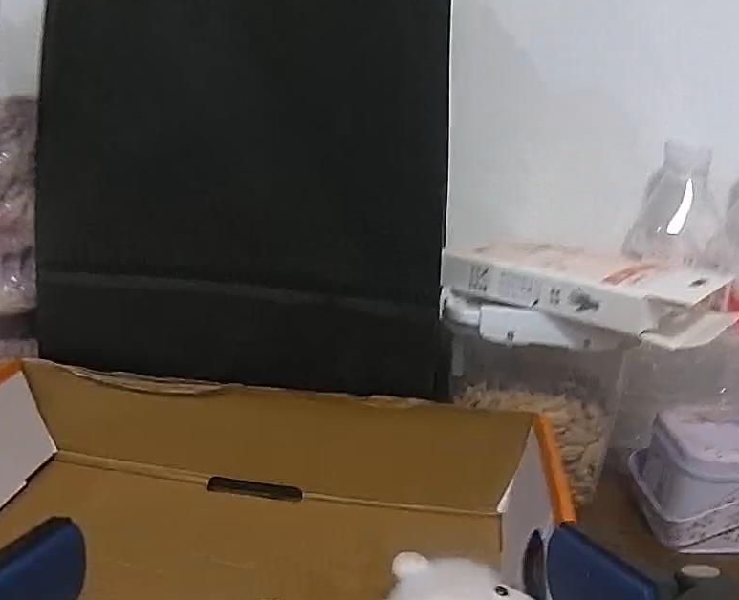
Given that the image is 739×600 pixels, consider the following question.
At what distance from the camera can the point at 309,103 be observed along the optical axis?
1.208ft

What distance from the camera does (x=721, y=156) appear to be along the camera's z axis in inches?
17.55

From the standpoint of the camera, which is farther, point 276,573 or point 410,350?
point 410,350

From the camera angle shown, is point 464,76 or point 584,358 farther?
point 464,76

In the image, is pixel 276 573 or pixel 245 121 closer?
pixel 276 573

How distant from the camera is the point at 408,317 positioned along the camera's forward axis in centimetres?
38.3

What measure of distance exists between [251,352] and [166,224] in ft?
0.294

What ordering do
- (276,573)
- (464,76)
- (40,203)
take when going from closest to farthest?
(276,573), (40,203), (464,76)

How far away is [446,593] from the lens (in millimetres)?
256

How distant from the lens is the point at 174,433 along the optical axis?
41.4cm

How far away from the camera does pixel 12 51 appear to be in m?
0.502

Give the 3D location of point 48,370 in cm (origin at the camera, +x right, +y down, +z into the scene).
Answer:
(-20.2, 4.2, 41.5)

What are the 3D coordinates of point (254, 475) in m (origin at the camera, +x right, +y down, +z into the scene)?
(-0.069, 0.105, 0.415)

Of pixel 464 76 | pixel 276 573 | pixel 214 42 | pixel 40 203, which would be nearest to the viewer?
pixel 276 573

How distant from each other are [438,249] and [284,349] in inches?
4.15

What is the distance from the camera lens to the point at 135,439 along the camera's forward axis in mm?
419

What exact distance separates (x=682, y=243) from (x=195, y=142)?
310 millimetres

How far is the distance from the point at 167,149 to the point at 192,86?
39mm

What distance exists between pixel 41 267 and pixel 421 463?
264 mm

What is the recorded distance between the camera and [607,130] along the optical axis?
17.97 inches

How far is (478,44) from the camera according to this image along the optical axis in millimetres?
455

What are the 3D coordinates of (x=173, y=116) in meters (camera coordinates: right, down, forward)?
(-0.109, -0.106, 0.385)

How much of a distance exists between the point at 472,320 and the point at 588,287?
0.068 m
